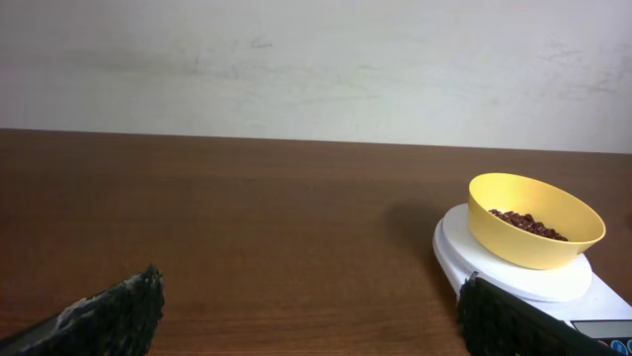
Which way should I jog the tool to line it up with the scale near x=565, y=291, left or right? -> That's right.
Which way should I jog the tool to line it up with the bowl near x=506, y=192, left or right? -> That's right.
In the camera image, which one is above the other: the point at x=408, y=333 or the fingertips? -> The fingertips appear above the point at x=408, y=333 in the camera image.
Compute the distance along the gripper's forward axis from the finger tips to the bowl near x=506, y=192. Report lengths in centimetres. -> The bowl near x=506, y=192 is 25.5 cm ahead.
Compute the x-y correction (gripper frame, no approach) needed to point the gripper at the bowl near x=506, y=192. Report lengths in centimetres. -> The gripper should go 22.0 cm right and 10.5 cm down.
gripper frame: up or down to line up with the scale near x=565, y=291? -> The gripper should go down.
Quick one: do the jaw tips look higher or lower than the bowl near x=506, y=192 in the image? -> The jaw tips are lower in the image.
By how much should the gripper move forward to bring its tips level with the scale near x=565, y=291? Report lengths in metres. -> Approximately 0.143 m.
